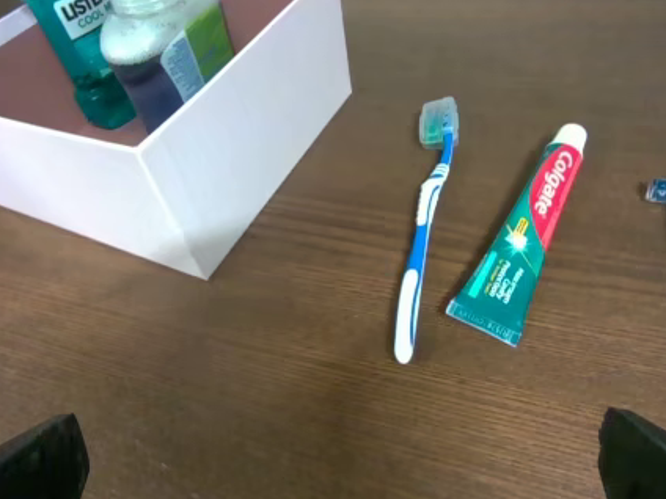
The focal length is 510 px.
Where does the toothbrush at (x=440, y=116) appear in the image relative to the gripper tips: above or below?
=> above
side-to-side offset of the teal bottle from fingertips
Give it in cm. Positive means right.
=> -17.0
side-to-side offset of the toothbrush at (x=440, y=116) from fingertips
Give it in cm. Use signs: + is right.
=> 6.9
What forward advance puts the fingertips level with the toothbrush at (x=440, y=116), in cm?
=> 26.3
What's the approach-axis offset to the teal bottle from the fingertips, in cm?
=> 28.9
